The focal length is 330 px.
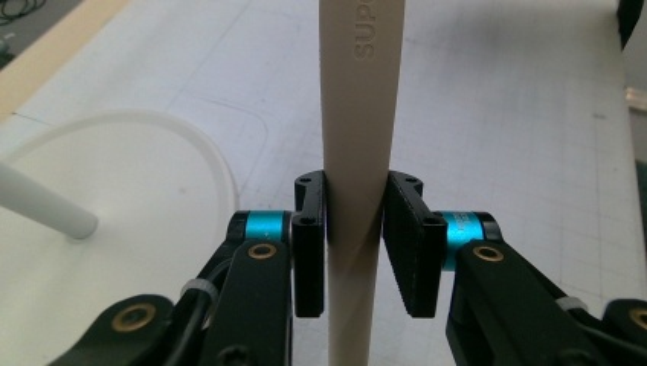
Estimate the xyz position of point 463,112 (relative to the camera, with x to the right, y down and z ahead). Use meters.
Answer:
(0.118, -0.060, 0.281)

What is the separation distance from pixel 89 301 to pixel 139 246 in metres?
0.041

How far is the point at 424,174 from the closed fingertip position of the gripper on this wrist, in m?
0.154

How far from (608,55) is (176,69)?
409mm

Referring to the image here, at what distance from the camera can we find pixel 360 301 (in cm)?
12.6

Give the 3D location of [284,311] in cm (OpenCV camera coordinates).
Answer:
(-0.6, 2.1, 5.3)

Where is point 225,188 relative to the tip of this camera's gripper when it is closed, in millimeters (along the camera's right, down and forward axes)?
(-80, -4, 124)

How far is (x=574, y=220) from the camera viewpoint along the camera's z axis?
0.231 metres

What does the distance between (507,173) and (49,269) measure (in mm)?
324

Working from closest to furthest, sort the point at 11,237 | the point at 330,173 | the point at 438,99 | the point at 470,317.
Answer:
1. the point at 470,317
2. the point at 330,173
3. the point at 11,237
4. the point at 438,99

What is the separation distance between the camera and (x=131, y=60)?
1.056ft

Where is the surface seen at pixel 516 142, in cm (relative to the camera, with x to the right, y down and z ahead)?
(15.5, -3.3, 26.4)

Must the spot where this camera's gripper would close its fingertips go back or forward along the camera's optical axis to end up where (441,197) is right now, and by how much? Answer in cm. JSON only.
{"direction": "forward", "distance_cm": 12.8}

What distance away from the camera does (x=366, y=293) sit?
0.410 feet

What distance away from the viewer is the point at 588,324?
0.184ft

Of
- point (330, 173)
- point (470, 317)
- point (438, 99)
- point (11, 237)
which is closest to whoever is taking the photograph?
point (470, 317)

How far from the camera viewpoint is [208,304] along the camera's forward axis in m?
0.061

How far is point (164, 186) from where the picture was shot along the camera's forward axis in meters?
0.239

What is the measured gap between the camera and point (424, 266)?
0.254 ft

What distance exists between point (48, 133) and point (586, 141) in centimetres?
43.4

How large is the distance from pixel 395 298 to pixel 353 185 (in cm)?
13.9

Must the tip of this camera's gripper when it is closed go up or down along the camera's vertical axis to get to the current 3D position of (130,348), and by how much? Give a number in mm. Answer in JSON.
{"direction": "down", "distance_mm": 17}

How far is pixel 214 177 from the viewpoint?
0.795 ft

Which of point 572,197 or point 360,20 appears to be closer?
point 360,20

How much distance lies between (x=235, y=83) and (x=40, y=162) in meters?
0.164

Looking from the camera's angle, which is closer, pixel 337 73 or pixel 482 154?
pixel 337 73
